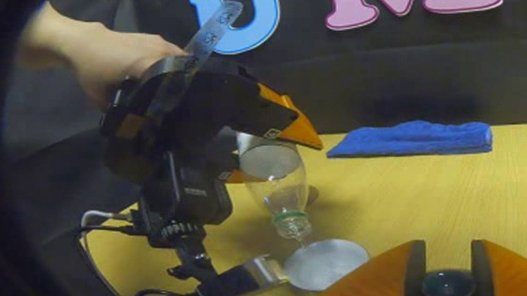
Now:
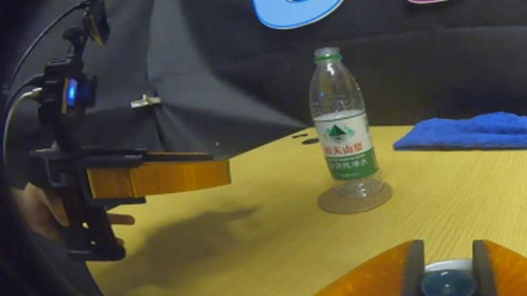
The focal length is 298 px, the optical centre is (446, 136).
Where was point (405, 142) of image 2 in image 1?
[336, 151]
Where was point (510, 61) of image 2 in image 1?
[420, 76]
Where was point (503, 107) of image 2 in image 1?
[418, 115]
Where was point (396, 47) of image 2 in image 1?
[323, 68]
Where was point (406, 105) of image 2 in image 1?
[337, 117]
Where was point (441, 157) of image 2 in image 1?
[361, 165]
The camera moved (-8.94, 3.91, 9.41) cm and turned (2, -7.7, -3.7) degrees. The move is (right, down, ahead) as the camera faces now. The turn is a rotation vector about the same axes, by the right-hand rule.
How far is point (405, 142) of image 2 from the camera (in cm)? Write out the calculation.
Match in image 1: (336, 151)
Lens distortion: too large to triangulate
Depth by eye ≈ 59.8 cm
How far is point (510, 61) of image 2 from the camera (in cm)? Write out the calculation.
Match in image 1: (420, 76)
Lens distortion: too large to triangulate
Depth by eye ≈ 57.7 cm
